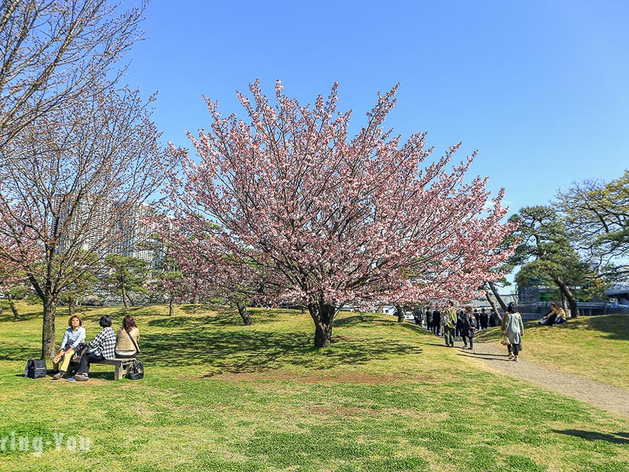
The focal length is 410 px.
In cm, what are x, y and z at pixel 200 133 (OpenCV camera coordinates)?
(-397, -356, 1416)

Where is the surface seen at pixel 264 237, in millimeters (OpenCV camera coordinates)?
(-1640, 35, 13447)

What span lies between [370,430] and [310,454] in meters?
1.52

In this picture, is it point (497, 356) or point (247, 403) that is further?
point (497, 356)

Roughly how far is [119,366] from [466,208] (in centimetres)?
1229

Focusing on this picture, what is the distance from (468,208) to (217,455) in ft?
41.9

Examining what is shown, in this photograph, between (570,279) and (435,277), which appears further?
(570,279)

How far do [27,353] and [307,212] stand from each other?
11.2 meters

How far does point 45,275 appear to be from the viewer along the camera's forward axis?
1258 cm

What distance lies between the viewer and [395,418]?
24.2ft

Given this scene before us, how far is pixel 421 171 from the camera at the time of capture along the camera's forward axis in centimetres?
1525

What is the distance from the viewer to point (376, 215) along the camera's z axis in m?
14.2

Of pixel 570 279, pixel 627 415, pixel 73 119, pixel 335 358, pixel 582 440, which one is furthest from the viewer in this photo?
pixel 570 279

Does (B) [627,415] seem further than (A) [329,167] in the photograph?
No

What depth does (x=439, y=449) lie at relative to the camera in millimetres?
5718

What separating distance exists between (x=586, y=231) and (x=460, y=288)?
1752cm

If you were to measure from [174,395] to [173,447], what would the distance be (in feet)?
11.6

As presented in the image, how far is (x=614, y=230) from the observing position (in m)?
23.1

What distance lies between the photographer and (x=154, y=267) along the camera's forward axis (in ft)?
111

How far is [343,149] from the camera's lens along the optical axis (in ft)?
45.7

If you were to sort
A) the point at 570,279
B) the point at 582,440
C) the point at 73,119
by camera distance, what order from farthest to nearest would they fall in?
the point at 570,279, the point at 73,119, the point at 582,440

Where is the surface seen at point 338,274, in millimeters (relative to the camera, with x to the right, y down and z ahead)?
(775, 1238, 13430)

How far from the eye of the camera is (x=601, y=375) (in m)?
13.2
